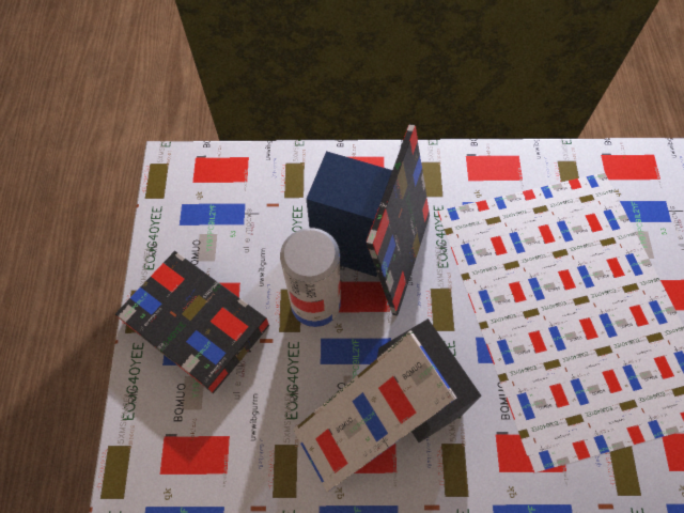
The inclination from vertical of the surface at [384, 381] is 47°.
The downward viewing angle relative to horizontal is 65°.
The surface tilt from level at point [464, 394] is 0°.
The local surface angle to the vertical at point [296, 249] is 90°.
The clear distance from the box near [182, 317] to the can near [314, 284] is 2.8 cm.
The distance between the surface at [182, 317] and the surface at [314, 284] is 17.0 cm.
